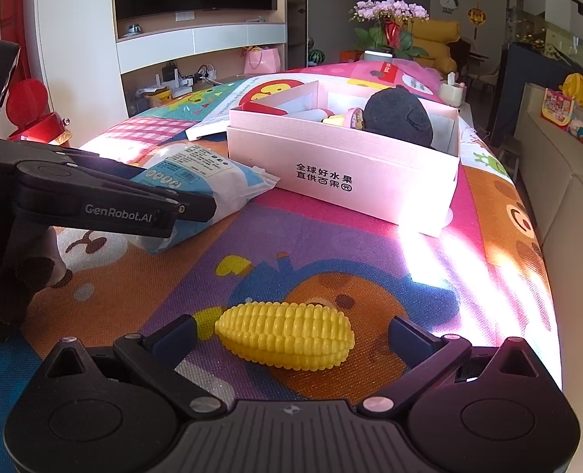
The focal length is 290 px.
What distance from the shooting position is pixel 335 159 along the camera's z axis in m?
0.22

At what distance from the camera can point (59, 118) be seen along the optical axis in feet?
2.47

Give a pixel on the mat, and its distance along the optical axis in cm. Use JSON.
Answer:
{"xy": [484, 299], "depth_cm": 16.3}

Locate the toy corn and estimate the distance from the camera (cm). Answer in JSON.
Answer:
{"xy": [287, 334], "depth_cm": 11.9}

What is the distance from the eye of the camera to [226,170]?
20.8cm

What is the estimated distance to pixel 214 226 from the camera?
22.3cm

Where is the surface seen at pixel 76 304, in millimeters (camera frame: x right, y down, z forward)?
(-149, 45, 159)

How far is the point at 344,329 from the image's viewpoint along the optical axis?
12.3 cm

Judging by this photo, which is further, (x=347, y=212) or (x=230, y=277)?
(x=347, y=212)

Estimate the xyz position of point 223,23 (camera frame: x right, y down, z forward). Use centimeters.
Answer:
(-49.0, -155.9, 168.7)

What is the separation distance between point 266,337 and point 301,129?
161 mm

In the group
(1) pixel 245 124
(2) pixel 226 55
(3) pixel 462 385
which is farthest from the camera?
(2) pixel 226 55

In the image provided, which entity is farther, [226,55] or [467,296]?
[226,55]

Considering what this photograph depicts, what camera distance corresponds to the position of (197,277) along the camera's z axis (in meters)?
0.18

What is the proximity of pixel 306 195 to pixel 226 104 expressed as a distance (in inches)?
12.57

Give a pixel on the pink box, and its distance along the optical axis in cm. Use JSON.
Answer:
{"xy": [366, 180], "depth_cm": 21.2}

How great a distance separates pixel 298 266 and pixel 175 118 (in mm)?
407

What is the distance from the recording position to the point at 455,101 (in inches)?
42.83

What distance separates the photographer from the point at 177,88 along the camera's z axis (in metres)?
1.83

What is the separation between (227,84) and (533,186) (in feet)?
4.99
